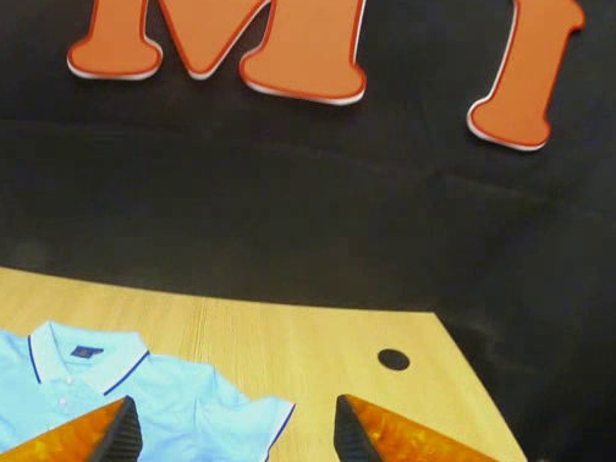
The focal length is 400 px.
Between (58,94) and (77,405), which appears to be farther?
(58,94)

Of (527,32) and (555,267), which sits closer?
(527,32)

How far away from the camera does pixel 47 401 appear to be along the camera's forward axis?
0.327 metres

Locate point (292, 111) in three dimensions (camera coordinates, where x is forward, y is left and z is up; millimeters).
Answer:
(449, 14, 161)

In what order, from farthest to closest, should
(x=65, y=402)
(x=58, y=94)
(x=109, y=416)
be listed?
(x=58, y=94), (x=65, y=402), (x=109, y=416)

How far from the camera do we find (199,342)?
0.512 meters

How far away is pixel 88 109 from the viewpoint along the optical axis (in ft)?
1.316

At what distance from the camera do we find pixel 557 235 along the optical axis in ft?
1.955

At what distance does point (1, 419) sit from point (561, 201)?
2.861 ft

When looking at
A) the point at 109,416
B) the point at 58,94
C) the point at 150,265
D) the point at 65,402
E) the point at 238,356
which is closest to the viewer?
the point at 109,416

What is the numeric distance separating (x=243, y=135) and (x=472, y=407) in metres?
0.517

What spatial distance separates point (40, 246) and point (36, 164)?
173mm

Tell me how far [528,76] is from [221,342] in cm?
61.5

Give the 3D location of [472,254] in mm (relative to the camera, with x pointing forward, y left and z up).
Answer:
(625, -282, -44)

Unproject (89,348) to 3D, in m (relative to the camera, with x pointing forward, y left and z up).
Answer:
(0.434, 0.280, -0.178)

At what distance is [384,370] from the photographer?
20.76 inches

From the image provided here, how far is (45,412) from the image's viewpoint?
0.313 metres

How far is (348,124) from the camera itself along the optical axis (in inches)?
18.48

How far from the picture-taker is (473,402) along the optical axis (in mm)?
478

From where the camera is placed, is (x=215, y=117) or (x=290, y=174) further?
(x=290, y=174)

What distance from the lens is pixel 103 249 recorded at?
1.774 feet

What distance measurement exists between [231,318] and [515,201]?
498 millimetres

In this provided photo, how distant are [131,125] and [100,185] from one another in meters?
0.110
